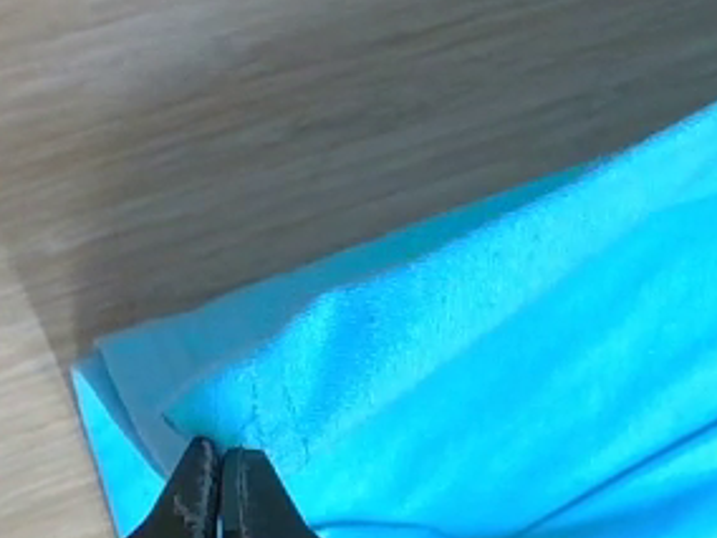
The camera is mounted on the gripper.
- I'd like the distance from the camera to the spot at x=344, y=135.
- ~0.274 meters
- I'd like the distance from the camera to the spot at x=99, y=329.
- ~0.262 meters
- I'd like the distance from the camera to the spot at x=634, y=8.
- ~0.297 meters
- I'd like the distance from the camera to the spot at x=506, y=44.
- ~0.285 meters
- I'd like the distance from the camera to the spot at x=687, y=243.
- ~0.321 meters
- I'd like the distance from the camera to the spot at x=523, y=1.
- ~0.284 meters
